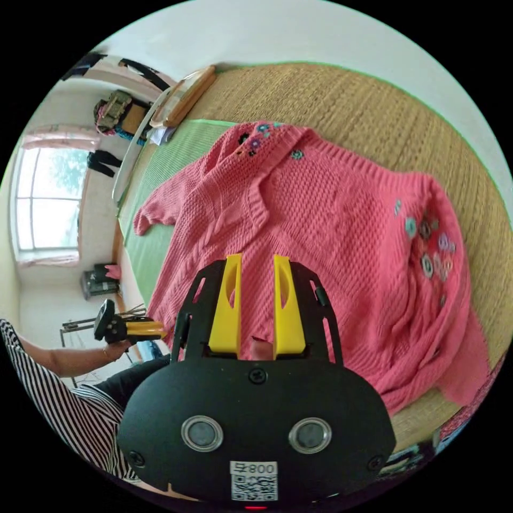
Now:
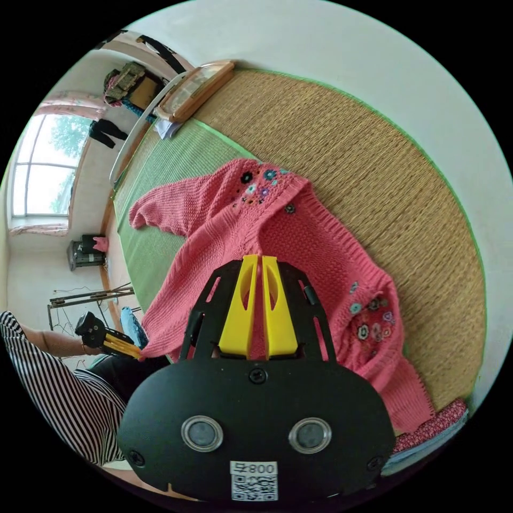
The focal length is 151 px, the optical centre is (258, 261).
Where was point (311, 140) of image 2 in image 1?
[301, 99]
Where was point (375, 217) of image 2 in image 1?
[386, 144]
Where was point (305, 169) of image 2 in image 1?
[303, 121]
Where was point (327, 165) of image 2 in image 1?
[323, 112]
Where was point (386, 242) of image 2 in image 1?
[407, 166]
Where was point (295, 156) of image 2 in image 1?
[290, 114]
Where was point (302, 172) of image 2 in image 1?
[300, 124]
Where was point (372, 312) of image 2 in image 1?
[427, 240]
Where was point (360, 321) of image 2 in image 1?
[420, 251]
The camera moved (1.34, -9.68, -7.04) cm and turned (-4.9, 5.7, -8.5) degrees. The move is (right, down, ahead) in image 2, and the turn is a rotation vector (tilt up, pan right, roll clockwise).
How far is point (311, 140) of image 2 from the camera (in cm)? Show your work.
Match in image 1: (301, 99)
Lens distortion: too large to triangulate
Depth ~ 26.3 cm
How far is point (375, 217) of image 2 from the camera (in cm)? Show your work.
Match in image 1: (386, 144)
Lens distortion: too large to triangulate
Depth ~ 23.2 cm
